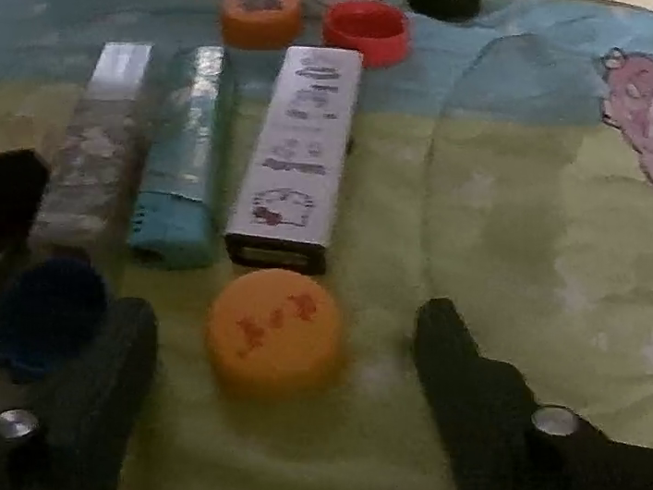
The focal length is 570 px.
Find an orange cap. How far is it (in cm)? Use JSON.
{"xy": [272, 336], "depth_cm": 11.6}
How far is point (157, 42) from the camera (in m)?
0.212
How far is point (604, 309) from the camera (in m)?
0.125
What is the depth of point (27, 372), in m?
0.117
